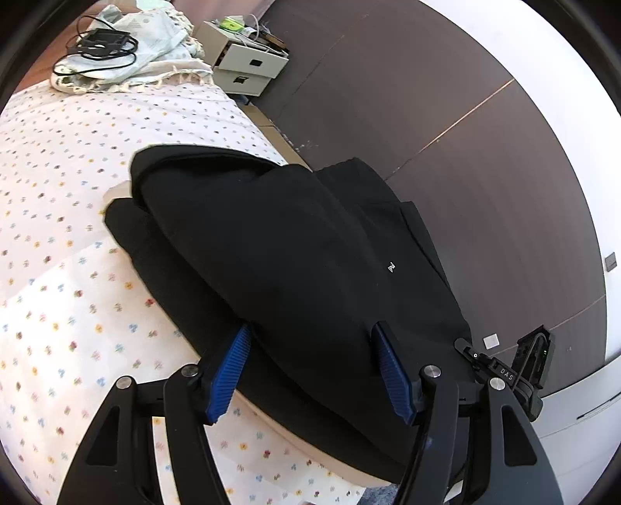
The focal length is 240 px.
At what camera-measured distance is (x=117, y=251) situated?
0.16 meters

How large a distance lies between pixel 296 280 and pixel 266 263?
0.65 inches

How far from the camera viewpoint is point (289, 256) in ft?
0.38

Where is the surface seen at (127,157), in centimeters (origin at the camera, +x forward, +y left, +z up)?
(22.4, 23.8, 13.9)

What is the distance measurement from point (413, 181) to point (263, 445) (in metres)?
1.08

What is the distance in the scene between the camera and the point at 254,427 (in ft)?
0.53

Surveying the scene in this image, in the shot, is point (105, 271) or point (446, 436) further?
point (105, 271)

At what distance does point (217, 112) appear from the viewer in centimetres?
36.6

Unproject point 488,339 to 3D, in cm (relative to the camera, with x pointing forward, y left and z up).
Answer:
(99.4, -100.2, -42.5)

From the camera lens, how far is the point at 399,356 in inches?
3.35

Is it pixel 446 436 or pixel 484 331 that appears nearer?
pixel 446 436

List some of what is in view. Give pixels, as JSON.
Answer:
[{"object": "floral-print white bedsheet", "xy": [58, 241]}]

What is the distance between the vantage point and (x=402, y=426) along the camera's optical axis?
11.4 centimetres

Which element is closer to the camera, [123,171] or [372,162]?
[123,171]

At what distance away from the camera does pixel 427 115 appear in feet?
2.65

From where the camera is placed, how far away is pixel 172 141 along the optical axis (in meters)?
0.28

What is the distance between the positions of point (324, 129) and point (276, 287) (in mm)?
1182

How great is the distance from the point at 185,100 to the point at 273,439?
1.725ft
